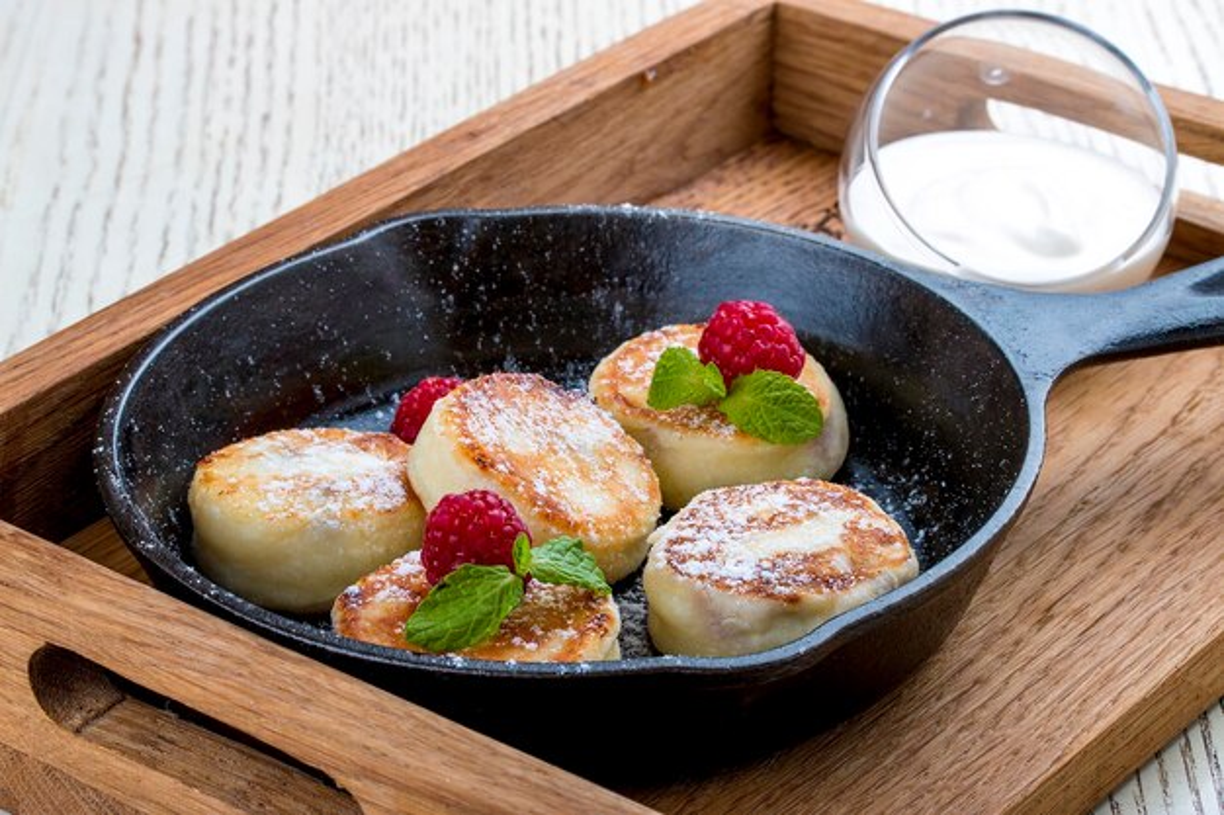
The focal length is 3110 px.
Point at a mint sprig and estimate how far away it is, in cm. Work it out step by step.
Location: (497, 593)
Endpoints: (403, 634), (587, 552)
Apparent size = sqrt((587 - 403)^2 + (634 - 552)^2) = 201 px
Physical size ≈ 3.3 cm
Depth = focal length * physical size / apparent size = 3110 * 3.3 / 201 = 51.1 cm
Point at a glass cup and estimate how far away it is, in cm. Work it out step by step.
Location: (1015, 157)
Endpoints: (851, 133), (1176, 180)
Apparent size = sqrt((1176 - 851)^2 + (180 - 133)^2) = 328 px
Physical size ≈ 7.4 cm
Depth = focal length * physical size / apparent size = 3110 * 7.4 / 328 = 70.2 cm
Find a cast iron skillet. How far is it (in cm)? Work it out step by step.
Location: (558, 325)
Endpoints: (104, 427), (1215, 341)
Apparent size = sqrt((1215 - 104)^2 + (427 - 341)^2) = 1114 px
Physical size ≈ 21.7 cm
Depth = focal length * physical size / apparent size = 3110 * 21.7 / 1114 = 60.6 cm
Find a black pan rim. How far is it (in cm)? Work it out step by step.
Location: (626, 667)
Endpoints: (94, 471), (1025, 495)
Apparent size = sqrt((1025 - 94)^2 + (495 - 471)^2) = 931 px
Physical size ≈ 15.3 cm
Depth = focal length * physical size / apparent size = 3110 * 15.3 / 931 = 51.1 cm
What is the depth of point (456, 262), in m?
0.64
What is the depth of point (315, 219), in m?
0.65
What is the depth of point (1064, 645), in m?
0.57
